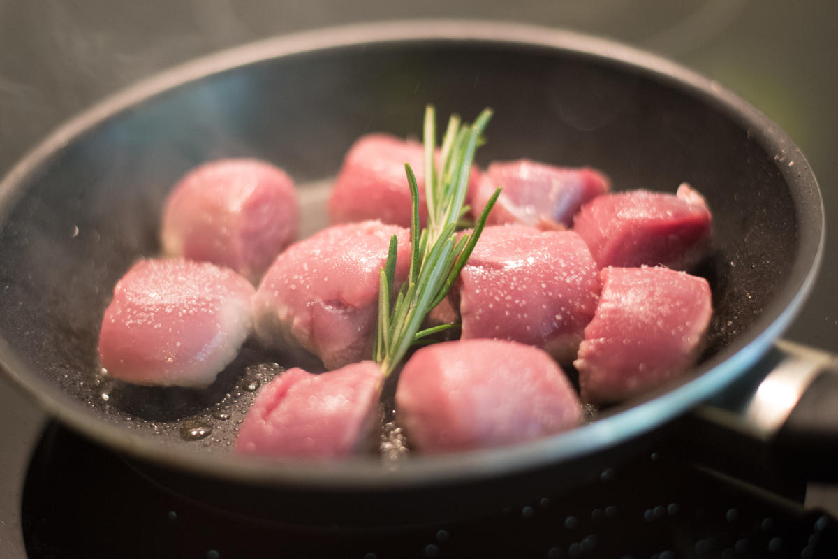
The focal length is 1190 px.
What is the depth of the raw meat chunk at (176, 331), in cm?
37.0
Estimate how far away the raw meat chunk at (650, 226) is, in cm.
38.1
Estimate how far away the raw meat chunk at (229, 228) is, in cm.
41.5
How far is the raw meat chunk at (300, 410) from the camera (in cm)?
33.4
